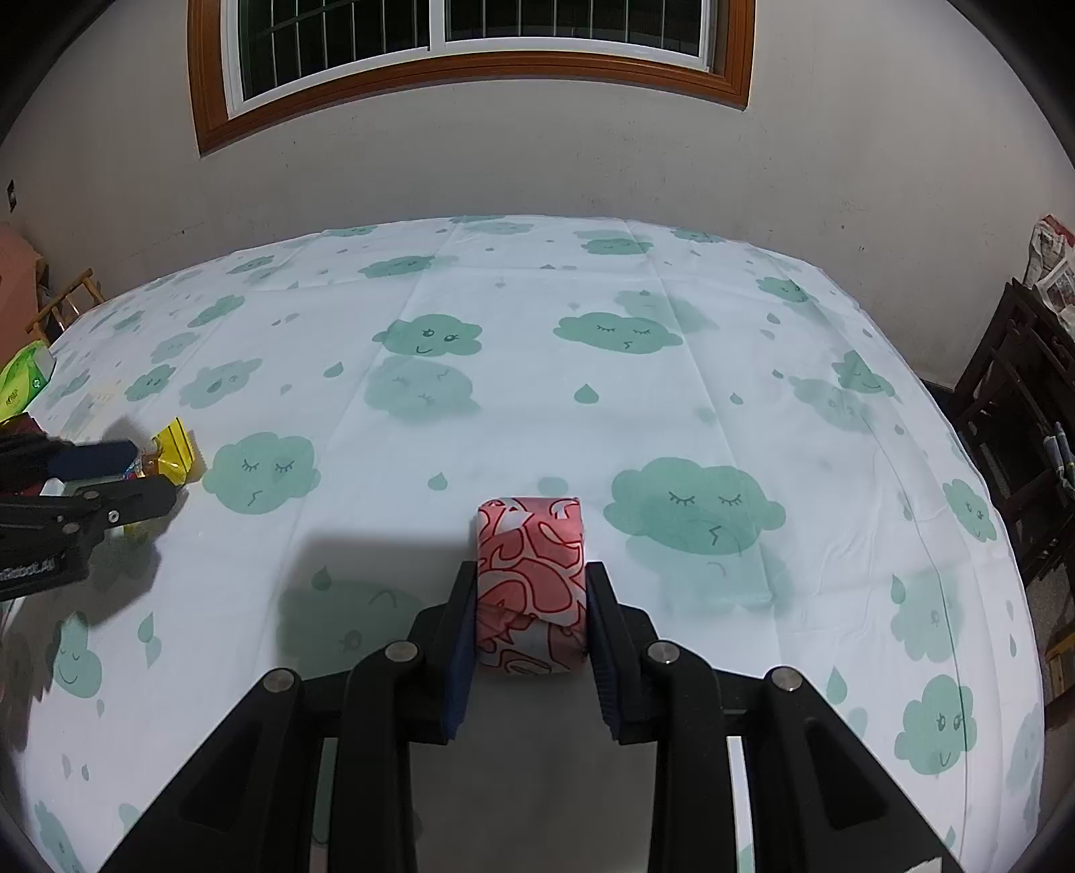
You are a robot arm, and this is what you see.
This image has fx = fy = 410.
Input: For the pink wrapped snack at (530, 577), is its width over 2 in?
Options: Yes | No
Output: No
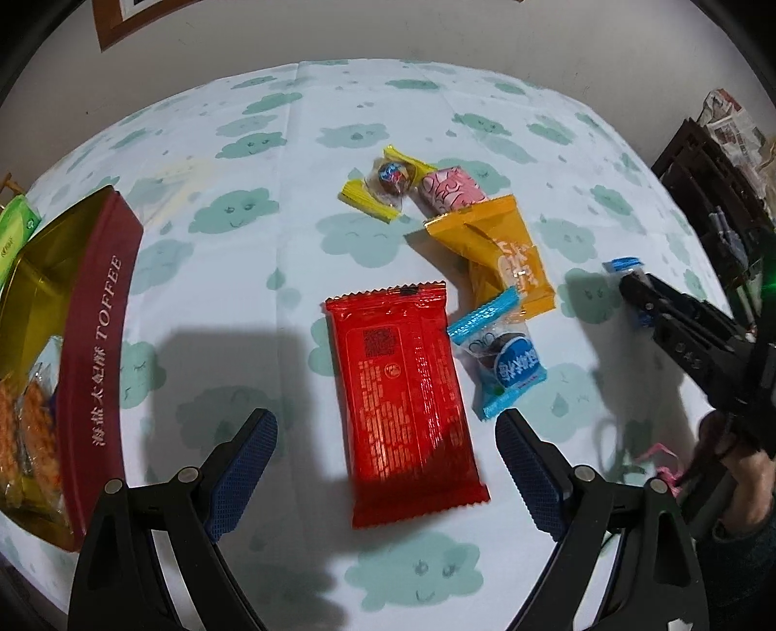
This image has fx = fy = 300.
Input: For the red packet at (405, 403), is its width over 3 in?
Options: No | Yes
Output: No
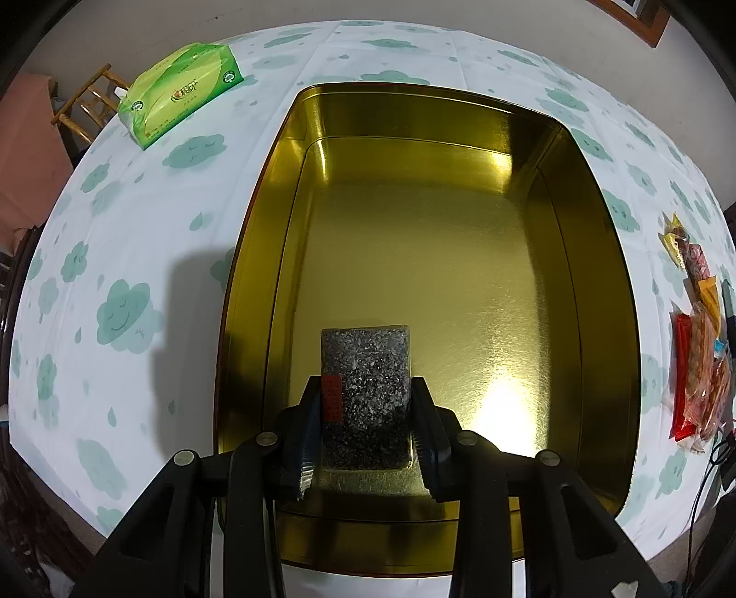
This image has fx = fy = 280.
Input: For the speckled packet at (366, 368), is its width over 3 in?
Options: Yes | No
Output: No
